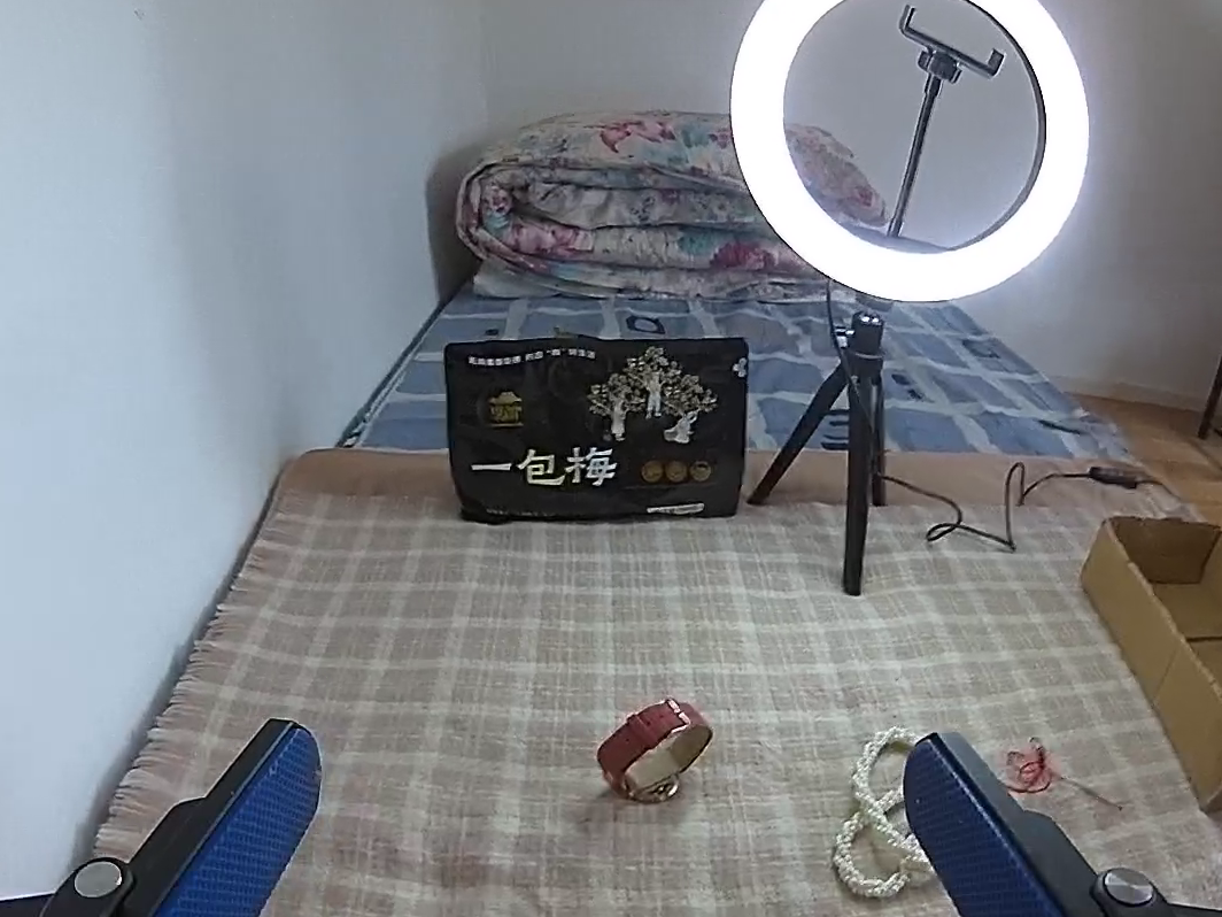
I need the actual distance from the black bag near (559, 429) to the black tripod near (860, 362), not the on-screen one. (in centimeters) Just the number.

23.5

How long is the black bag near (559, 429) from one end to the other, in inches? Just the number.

9.3

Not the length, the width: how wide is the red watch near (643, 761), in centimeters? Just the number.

5.9

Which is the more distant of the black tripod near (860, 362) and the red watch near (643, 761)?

black tripod

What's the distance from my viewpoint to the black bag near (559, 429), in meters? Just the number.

0.548

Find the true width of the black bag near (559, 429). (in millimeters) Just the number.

143

